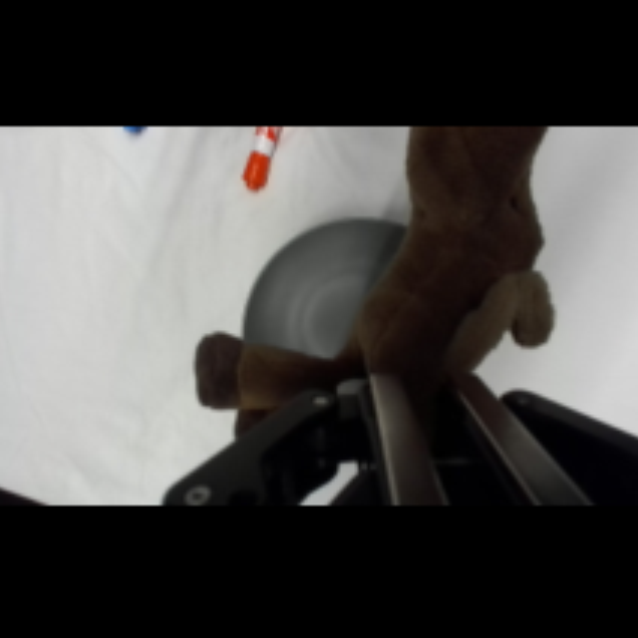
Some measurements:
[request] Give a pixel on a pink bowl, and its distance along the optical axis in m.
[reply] I'd need a view that shows the pink bowl, and this one doesn't.
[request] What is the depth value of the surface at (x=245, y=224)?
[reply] 0.321 metres
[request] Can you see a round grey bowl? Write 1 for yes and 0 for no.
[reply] 1
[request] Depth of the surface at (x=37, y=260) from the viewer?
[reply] 0.328 metres
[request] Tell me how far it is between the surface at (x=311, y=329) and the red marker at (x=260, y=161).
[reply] 0.147 metres
